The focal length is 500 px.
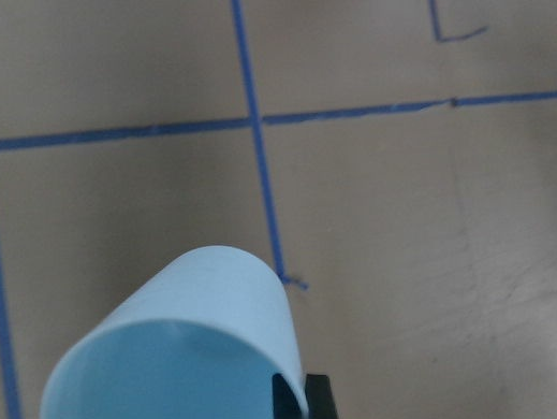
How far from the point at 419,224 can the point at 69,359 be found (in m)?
0.471

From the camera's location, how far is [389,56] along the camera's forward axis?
56.3cm

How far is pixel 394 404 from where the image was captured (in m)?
0.504

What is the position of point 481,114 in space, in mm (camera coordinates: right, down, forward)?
(244, -114, 608)

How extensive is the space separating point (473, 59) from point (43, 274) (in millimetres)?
532

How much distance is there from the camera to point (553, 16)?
0.684 metres

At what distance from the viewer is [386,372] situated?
19.92 inches

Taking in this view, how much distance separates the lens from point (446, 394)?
53.3 centimetres

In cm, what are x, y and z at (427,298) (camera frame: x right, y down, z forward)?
(16.2, 9.6, 54.1)

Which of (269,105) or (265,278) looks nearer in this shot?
(265,278)

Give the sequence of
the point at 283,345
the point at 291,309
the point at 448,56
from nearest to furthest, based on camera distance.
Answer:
the point at 283,345 → the point at 291,309 → the point at 448,56

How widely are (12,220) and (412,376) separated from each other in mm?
408

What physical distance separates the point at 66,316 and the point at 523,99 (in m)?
0.581

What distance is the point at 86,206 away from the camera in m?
0.408

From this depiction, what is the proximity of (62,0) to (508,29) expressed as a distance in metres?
0.525

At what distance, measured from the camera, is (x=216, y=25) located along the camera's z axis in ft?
1.583

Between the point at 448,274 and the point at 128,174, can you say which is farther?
the point at 448,274

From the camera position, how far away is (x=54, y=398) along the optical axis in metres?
0.129

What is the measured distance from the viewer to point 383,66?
55.8 centimetres

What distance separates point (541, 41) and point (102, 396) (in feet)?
2.332

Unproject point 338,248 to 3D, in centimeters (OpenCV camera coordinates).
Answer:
(6.1, 4.0, 50.4)

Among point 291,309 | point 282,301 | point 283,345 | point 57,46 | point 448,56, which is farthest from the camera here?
point 448,56

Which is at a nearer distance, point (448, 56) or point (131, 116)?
point (131, 116)
